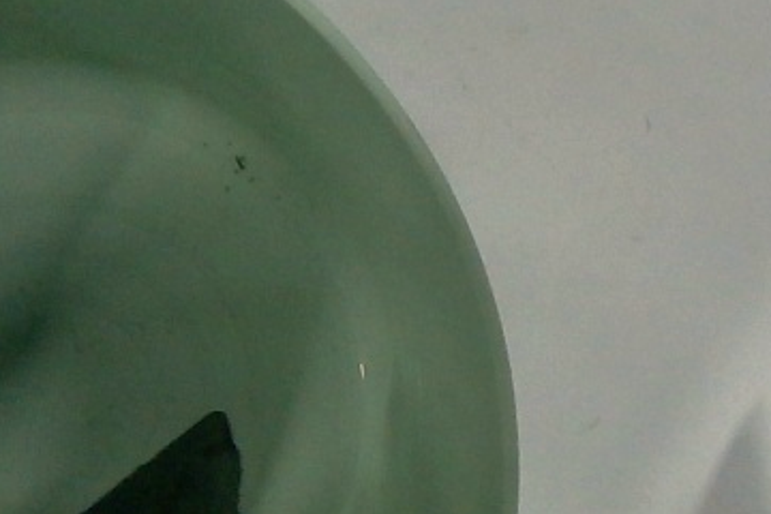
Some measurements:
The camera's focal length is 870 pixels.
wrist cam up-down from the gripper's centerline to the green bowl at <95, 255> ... up by 11 millimeters
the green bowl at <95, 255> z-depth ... 119 millimeters
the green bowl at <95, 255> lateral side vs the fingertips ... left
